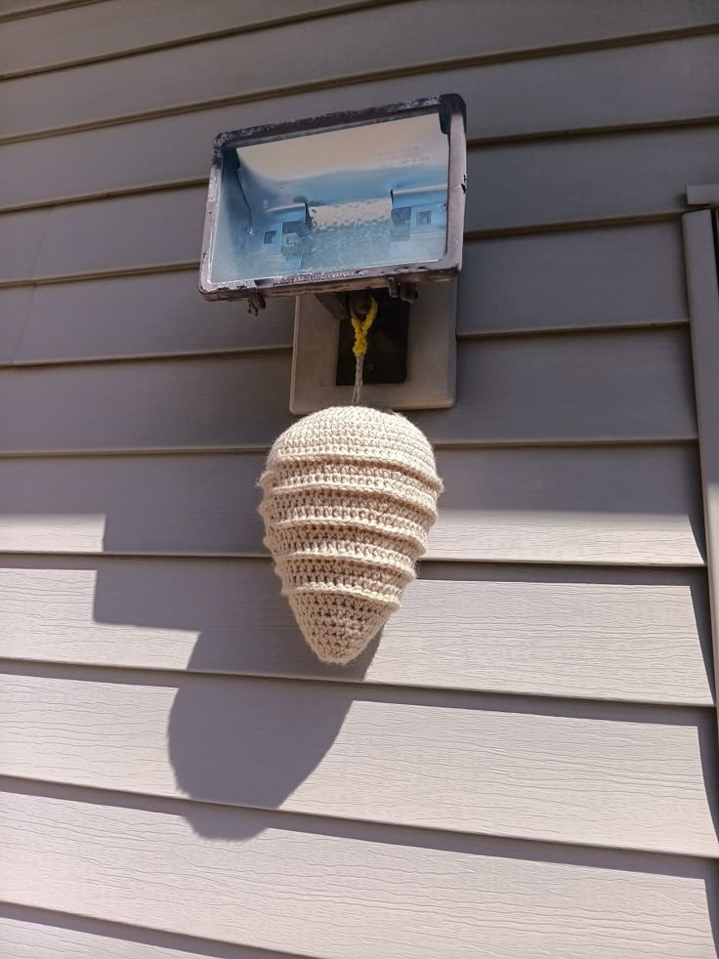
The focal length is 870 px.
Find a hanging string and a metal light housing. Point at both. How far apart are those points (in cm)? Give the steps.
Hanging string: pixel (361, 347), depth ≈ 66.4 cm
Metal light housing: pixel (336, 203), depth ≈ 65.7 cm
Offset in the image plane ≈ 10.9 cm
Depth offset = 66.4 − 65.7 = 0.7 cm
Total distance = √(offset in the image plane² + depth offset²) = √(10.9² + 0.7²) = 10.9 cm
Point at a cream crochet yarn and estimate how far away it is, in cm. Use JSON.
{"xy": [348, 521], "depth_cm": 56.5}
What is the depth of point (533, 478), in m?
0.677
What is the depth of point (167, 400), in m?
0.783
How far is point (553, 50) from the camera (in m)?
0.751
